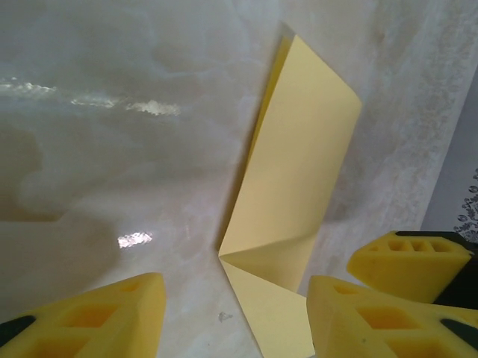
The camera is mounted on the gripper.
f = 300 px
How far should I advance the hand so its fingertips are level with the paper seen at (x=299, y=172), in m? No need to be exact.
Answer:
0.08 m
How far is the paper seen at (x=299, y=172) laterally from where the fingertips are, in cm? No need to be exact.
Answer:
3 cm to the right
